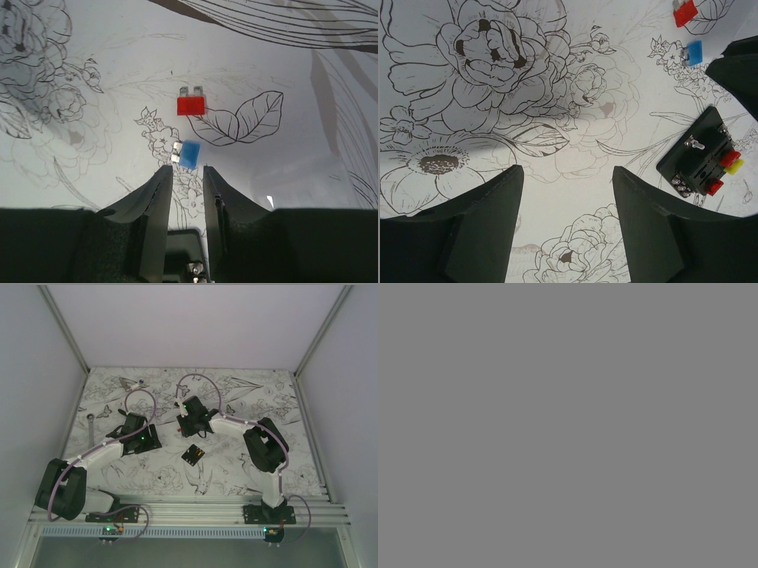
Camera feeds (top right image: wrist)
Out of the point at (702, 162) and the point at (574, 30), closest to the camera is the point at (574, 30).
The point at (610, 15) lies at roughly 161 millimeters from the camera.
The vector from the point at (486, 157) to the fuse box at pixel (699, 156) has a length of 201 millimeters.
Relative to the camera, the fuse box at pixel (699, 156) sits at a depth of 231 millimeters.
The point at (589, 50) appears at a camera distance of 164 millimeters.
